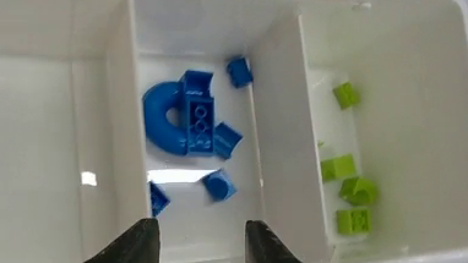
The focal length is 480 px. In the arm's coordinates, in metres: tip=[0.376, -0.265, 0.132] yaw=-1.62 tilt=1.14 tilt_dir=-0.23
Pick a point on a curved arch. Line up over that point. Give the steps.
Curved arch: at (168, 116)
Spot straight below the gripper: (134, 253)
Error right in the image ≈ 0.013 m
Error up in the image ≈ 0.077 m
Image right, in the arm's axes = (cos(yaw), sin(yaw)) = (cos(-1.62), sin(-1.62)) = (-0.049, -0.999)
Image up, in the arm's axes = (-sin(yaw), cos(yaw)) = (0.999, -0.049)
Move = error right × image right + error up × image up = 0.013 × (-0.049, -0.999) + 0.077 × (0.999, -0.049) = (0.076, -0.017) m
Goal = tip + move = (0.376, -0.265) + (0.076, -0.017) = (0.452, -0.282) m
Distance to move = √(0.076² + (-0.017)²) = 0.078 m
Lined up already (within 0.02 m)? 0.078 ≥ 0.02, so no
